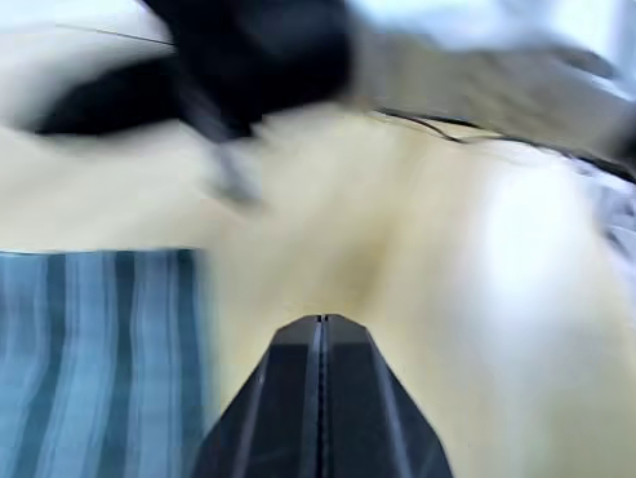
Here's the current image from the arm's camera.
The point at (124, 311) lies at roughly 21.6 cm from the camera.
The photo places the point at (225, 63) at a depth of 17.4 cm.
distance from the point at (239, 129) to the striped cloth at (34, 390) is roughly 15.5 cm
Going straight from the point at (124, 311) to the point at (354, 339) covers 18.5 cm.
